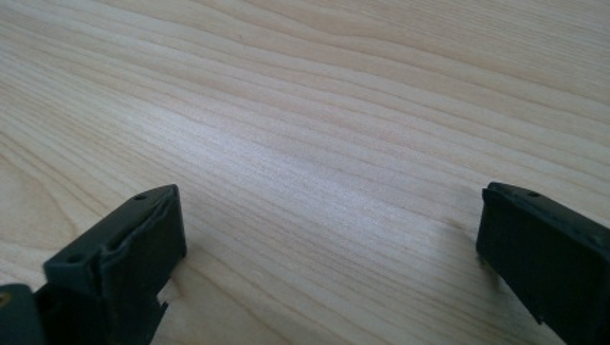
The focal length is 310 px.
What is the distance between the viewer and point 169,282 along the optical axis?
9.2 centimetres

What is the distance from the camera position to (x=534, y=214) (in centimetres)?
6.6

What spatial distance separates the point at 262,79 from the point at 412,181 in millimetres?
72

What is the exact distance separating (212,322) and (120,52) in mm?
120

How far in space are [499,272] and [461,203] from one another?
27 mm

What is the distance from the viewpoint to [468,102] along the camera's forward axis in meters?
0.123

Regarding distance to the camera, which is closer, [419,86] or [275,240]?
[275,240]

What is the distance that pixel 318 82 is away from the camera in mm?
128

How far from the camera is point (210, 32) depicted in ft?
0.467

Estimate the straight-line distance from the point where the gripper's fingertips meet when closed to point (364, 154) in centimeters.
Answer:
1.8

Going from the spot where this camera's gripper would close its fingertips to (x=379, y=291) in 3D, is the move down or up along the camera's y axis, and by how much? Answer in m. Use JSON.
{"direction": "down", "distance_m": 0.028}

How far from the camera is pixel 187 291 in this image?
0.299ft

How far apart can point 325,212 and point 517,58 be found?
0.110 meters

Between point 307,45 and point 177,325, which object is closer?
point 177,325

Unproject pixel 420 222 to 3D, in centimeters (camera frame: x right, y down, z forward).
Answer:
(3.8, 1.6, 10.1)

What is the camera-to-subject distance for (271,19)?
0.146m

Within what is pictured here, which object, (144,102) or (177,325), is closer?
(177,325)

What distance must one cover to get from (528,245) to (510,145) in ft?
0.193

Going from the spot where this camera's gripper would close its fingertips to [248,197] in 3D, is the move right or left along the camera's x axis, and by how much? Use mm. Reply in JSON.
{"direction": "left", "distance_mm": 28}

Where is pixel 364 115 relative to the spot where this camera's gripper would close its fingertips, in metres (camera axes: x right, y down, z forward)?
(0.014, -0.028, 0.008)

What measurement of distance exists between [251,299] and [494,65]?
0.134 meters

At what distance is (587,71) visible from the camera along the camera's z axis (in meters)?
0.130

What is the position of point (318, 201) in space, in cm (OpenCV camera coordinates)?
(0.5, 1.0, 10.4)

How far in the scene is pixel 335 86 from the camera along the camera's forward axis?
0.416ft

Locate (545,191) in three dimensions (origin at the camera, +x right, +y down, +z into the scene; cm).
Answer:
(8.2, 0.7, 10.6)
